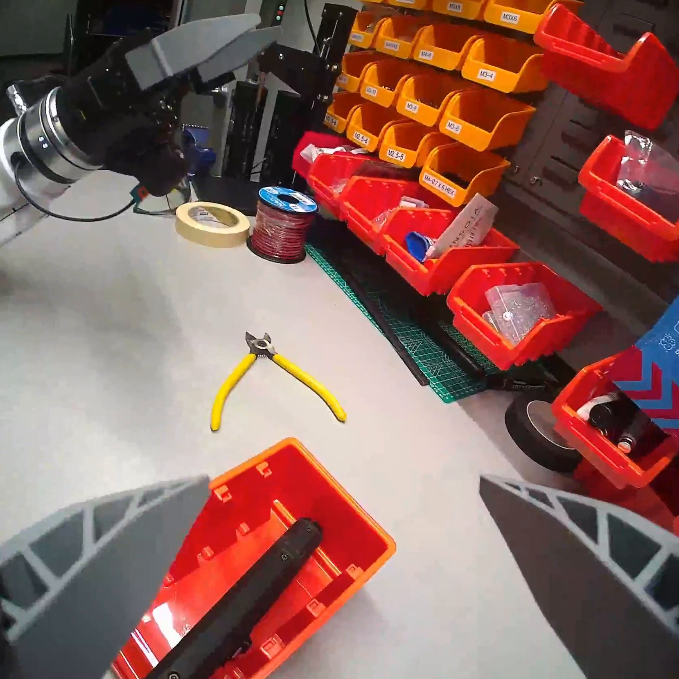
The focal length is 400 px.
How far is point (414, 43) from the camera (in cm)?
52.3
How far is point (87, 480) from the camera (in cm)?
28.1
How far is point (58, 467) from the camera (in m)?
0.28
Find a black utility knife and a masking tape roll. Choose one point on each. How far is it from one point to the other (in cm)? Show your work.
Black utility knife: pixel (219, 635), depth ~ 18.6 cm
Masking tape roll: pixel (205, 223), depth ~ 61.3 cm
Gap in the image plane ~ 40.3 cm
Depth gap = 61.3 - 18.6 = 42.7 cm
Straight-line distance = sqrt(gap in the image plane**2 + depth gap**2) = sqrt(40.3**2 + 42.7**2) = 58.7 cm
